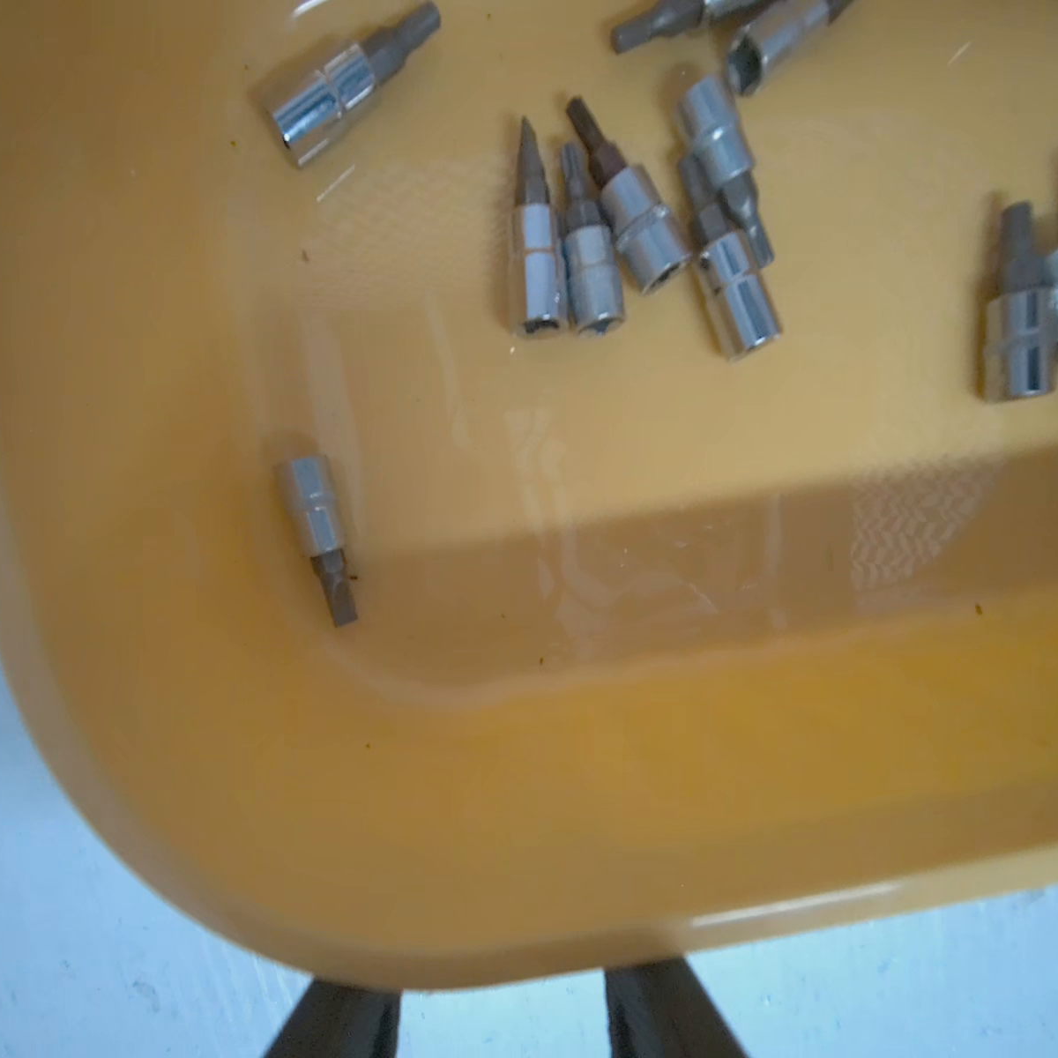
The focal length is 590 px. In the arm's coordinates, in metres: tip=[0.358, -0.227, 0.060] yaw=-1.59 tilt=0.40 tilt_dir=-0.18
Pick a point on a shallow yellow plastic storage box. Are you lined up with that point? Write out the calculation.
Shallow yellow plastic storage box: pixel (804, 641)
Going straight down, the gripper lands at: (453, 885)
Offset right in the image ≈ 0.086 m
Offset up in the image ≈ 0.027 m
Image right, in the arm's axes = (cos(yaw), sin(yaw)) = (cos(-1.59), sin(-1.59)) = (-0.019, -1.000)
Image up, in the arm's axes = (-sin(yaw), cos(yaw)) = (1.000, -0.019)
Move = offset right * image right + offset up * image up = 0.086 * (-0.019, -1.000) + 0.027 * (1.000, -0.019) = (0.025, -0.087) m
Goal = tip + move = (0.358, -0.227) + (0.025, -0.087) = (0.383, -0.314) m
Distance to move = sqrt(0.025^2 + (-0.087)^2) = 0.091 m
Lined up (within 0.02 m)? 0.091 >= 0.02, so no
